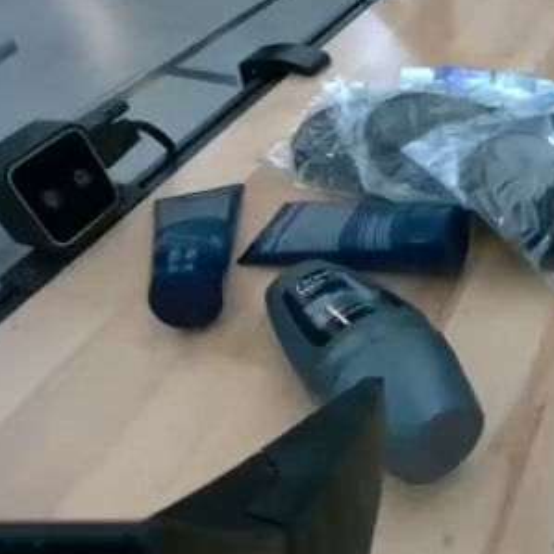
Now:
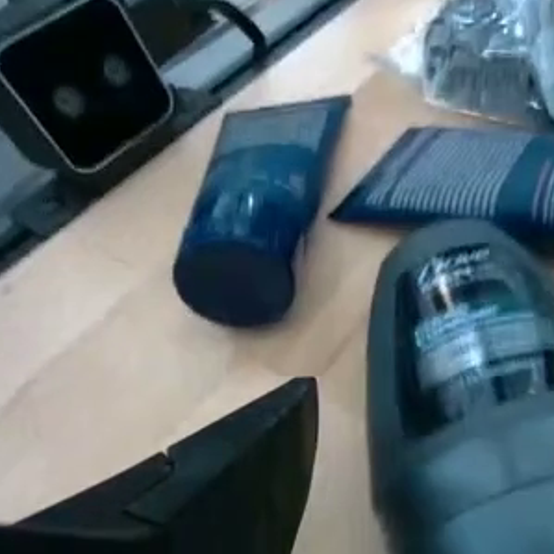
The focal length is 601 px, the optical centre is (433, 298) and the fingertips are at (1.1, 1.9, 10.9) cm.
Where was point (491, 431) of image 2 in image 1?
[355, 330]
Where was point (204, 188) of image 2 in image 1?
[156, 247]
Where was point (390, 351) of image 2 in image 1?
[291, 322]
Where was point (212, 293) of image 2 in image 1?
[174, 308]
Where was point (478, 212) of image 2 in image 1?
[329, 249]
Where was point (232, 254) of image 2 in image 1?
[185, 283]
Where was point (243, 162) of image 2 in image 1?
[180, 229]
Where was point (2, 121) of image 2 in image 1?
[1, 215]
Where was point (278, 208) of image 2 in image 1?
[208, 256]
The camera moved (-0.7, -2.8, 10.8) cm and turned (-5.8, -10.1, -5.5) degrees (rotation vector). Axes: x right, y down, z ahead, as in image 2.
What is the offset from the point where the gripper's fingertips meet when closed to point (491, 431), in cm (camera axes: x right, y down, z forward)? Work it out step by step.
Same point in image 1: (355, 330)
Lens distortion: small
With the camera's turn undone = (355, 330) rotated by (5.8, 10.1, 5.5) degrees = (462, 267)
Shift in y = 267 - 431 = -164 px
Pixels from centre = 267 - 298 = -31 px
Depth = (focal length * move down - pixels from centre * move ahead) / shift = (601 * (-2.8) - (-31) * 10.8) / (-164) = (-1682.8 - (-334.8)) / (-164) = -1348 / (-164) = 8.2 cm
Right of the camera = (x - centre x) * depth / focal length = (491 - 433) * 8.2 / 601 = 0.8 cm
Down from the camera = (y - centre y) * depth / focal length = (431 - 298) * 8.2 / 601 = 1.8 cm
From the fingertips = (right, down, depth) - fingertips = (0.8, 1.8, 8.2) - (1.1, 1.9, 10.9) = (-0.3, -0.1, -2.7) cm
If I closed now, would that point be between the fingertips? maybe
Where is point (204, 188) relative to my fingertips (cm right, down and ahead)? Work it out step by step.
Same point in image 1: (156, 247)
Lens distortion: small
With the camera's turn undone = (156, 247) rotated by (5.8, 10.1, 5.5) degrees = (281, 170)
Shift in x = 281 - 204 = 77 px
Pixels from centre = 281 - 433 = -152 px
Depth = (focal length * move right - pixels from centre * move ahead) / shift = (601 * (-0.7) - (-152) * 10.8) / 77 = (-420.7 - (-1641.6)) / 77 = 1220.9 / 77 = 15.9 cm
Right of the camera = (x - centre x) * depth / focal length = (204 - 433) * 15.9 / 601 = -6.1 cm
Down from the camera = (y - centre y) * depth / focal length = (188 - 298) * 15.9 / 601 = -2.9 cm
From the fingertips = (right, down, depth) - fingertips = (-6.1, -2.9, 15.9) - (1.1, 1.9, 10.9) = (-7.2, -4.8, 5.0) cm
If I closed now, would that point be between the fingertips? no
